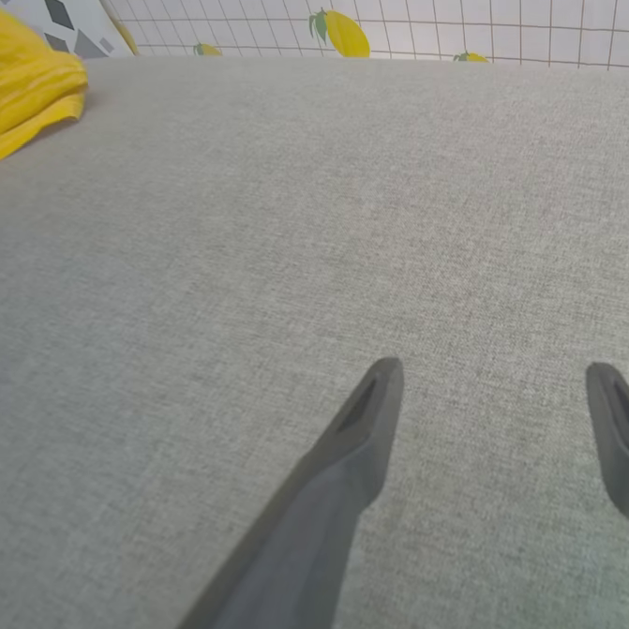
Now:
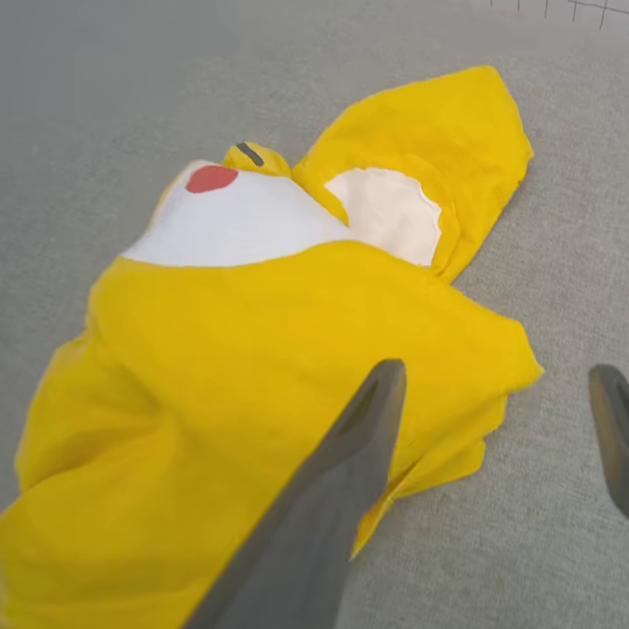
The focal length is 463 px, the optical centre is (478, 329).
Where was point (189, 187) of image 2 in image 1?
moved
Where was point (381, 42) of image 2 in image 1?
[367, 87]
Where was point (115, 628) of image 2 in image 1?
out of view
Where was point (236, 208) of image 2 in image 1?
moved
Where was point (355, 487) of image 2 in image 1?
on the gripper
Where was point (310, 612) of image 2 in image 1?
on the gripper
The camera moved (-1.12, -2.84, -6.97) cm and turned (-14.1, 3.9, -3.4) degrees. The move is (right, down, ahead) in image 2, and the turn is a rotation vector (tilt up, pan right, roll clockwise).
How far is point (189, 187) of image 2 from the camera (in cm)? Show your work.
Same point in image 1: it moved, so can't triangulate
Depth by eye ≈ 17.6 cm
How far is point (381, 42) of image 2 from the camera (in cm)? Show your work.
Same point in image 1: (367, 87)
Lens distortion: small
Without the rotation = (367, 87) rotated by (14.1, -3.9, 3.4) degrees = (330, -100)
Shift in y = -100 − 42 = -142 px
Pixels from centre = -100 − 329 = -429 px
Depth = (focal length × move down − pixels from centre × move ahead) / shift = (463 × (-2.84) − (-429) × (-6.97)) / (-142) = (-1314.92 − 2990.13) / (-142) = -4305.05 / (-142) = 30.3 cm
